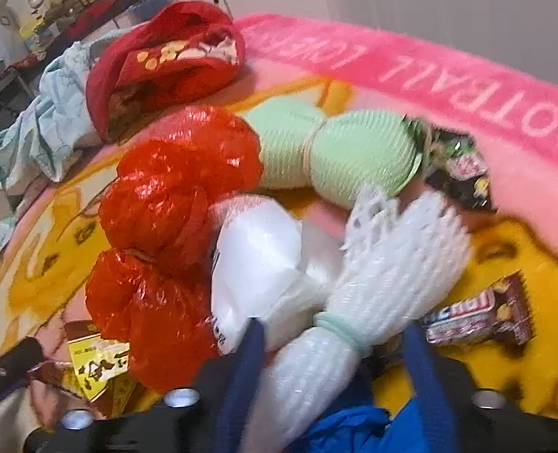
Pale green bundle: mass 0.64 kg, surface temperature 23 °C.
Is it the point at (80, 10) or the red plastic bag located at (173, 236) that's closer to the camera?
The red plastic bag located at (173, 236).
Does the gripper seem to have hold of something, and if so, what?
Apparently the white netted item between its fingers
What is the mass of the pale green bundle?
The pale green bundle has a mass of 0.64 kg.
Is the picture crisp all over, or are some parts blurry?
Somewhat soft, with a blurry foreground
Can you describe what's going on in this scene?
A dark gripper reaches over a cluttered, colorful printed cloth. On it are shiny red plastic bundles, a white plastic bundle, foam-net-like white and pale green items tied or pinched in the middle, and several small wrappers or packets. A red cap-like item and some pale crumpled fabric sit toward the back left.
